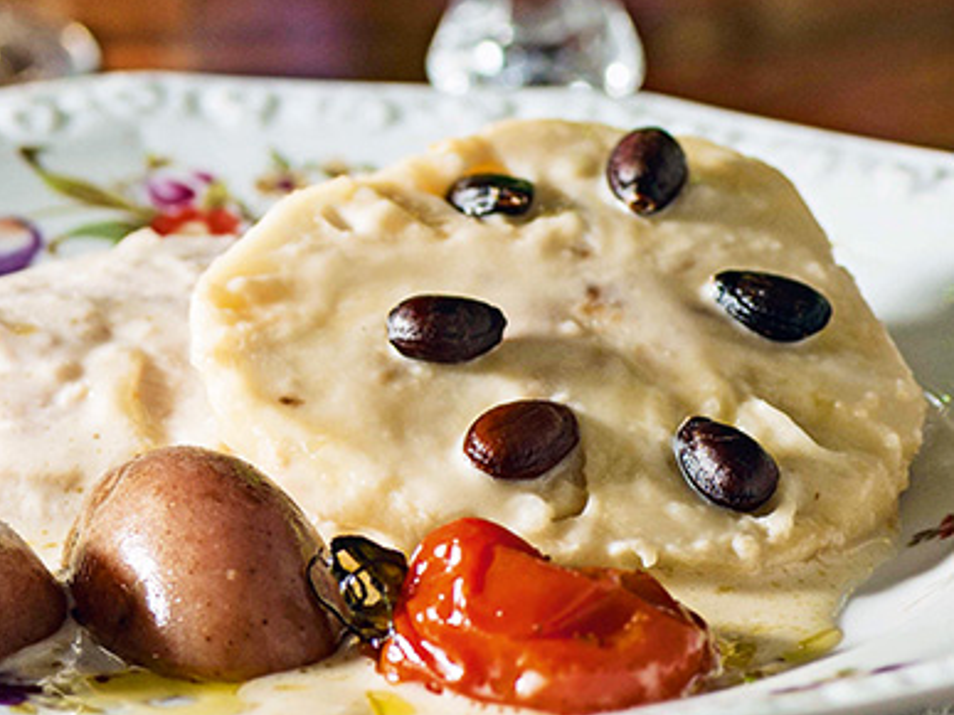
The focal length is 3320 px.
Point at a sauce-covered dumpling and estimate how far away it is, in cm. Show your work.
Pixel: (578, 343)
Edge pixels: (193, 309), (923, 403)
Apparent span = sqrt((923 - 193)^2 + (403 - 309)^2) = 736 px
Physical span ≈ 9.3 cm
Depth = focal length * physical span / apparent span = 3320 * 9.3 / 736 = 42.0 cm
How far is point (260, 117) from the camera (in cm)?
52.9
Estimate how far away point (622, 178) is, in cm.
44.0
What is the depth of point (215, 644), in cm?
37.9
